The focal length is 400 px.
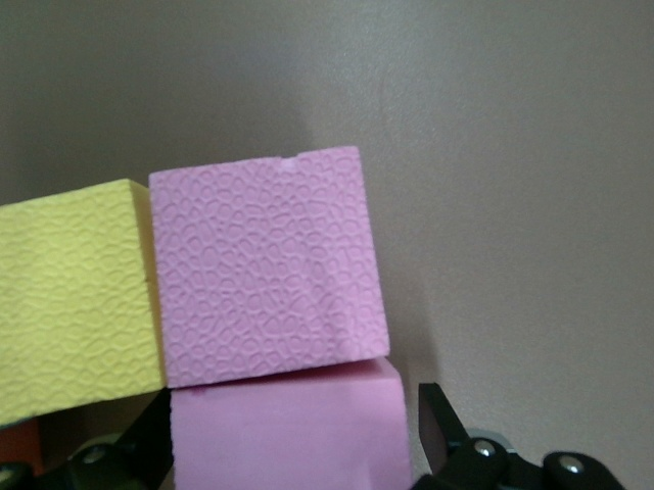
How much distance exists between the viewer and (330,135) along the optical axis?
17.9 centimetres

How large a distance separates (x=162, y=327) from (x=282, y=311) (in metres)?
0.03

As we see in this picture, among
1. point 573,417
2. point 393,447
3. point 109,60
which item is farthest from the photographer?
point 109,60

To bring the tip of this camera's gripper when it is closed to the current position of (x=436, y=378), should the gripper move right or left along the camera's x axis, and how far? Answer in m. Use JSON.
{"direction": "right", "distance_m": 0.056}

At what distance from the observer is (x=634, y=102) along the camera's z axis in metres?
0.18

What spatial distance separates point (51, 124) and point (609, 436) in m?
0.28

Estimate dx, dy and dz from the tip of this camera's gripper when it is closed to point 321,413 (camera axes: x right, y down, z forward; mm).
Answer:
(9, -14, -57)

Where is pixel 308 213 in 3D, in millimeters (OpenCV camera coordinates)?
(-6, -9, 110)

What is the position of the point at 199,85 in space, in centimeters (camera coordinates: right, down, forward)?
(-6.0, -7.5, 18.3)

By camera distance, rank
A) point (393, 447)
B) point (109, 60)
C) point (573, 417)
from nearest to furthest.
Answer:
point (393, 447) → point (573, 417) → point (109, 60)

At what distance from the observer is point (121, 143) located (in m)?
0.18

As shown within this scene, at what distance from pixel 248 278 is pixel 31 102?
6.18 inches

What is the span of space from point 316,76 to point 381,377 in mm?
139

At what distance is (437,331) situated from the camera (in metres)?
0.17

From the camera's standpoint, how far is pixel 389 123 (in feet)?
0.59

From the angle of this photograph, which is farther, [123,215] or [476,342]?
[476,342]

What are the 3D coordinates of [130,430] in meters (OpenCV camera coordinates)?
(-0.059, 0.055, 0.117)

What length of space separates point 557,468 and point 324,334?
0.07 meters

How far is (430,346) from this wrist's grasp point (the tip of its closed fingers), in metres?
0.06

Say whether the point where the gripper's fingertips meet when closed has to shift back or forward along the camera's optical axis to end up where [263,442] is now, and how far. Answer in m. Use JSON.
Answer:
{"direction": "back", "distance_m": 0.058}

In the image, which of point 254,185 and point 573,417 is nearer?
point 254,185

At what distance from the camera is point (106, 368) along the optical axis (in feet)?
0.34

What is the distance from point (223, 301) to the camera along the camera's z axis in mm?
107

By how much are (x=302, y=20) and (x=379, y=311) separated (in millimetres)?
151

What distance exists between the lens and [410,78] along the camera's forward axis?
0.18m

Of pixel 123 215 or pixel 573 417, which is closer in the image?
pixel 123 215

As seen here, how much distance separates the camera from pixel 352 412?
107mm
